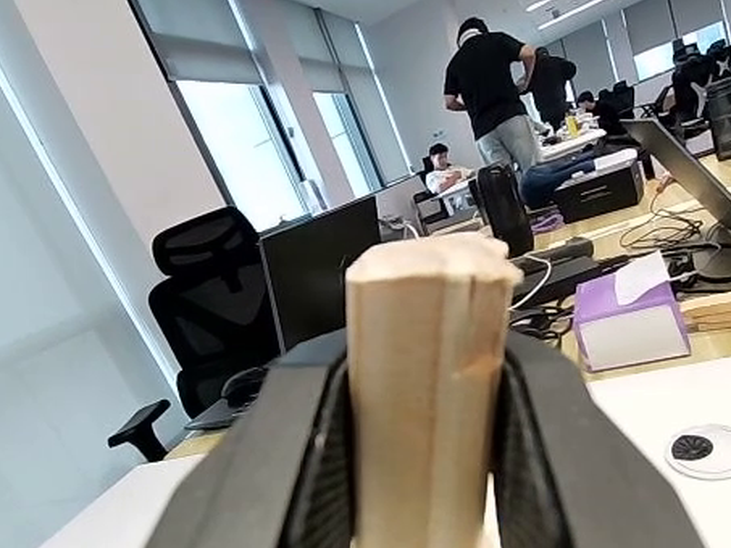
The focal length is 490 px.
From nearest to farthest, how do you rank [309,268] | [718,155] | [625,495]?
[625,495]
[309,268]
[718,155]

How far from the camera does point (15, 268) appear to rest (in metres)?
1.74

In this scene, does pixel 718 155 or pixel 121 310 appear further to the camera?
pixel 121 310

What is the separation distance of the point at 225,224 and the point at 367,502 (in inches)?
64.74

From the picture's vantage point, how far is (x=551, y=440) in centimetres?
6.0

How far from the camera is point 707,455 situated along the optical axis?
30.3cm

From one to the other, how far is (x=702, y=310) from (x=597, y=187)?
2.521 ft

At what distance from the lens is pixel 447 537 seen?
0.268ft

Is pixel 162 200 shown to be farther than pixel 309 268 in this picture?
Yes

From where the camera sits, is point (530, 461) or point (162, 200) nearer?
point (530, 461)

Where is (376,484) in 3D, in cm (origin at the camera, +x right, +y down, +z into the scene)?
(0.2, 3.5, 8.0)

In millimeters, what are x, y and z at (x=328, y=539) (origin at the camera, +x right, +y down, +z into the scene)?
(-5, 37, 67)

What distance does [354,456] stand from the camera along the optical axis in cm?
8.0

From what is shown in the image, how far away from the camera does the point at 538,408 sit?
0.07 meters

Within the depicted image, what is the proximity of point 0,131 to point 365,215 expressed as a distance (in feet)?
5.07

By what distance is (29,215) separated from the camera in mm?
1835

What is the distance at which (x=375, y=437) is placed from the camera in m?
0.08

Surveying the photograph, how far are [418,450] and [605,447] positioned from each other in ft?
0.10

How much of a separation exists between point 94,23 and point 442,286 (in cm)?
219.5

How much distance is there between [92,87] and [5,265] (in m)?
0.64

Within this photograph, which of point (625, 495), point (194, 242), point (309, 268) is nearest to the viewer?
point (625, 495)

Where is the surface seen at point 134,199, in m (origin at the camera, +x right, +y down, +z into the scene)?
(-0.765, -0.246, 1.784)

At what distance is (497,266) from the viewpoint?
0.07 metres
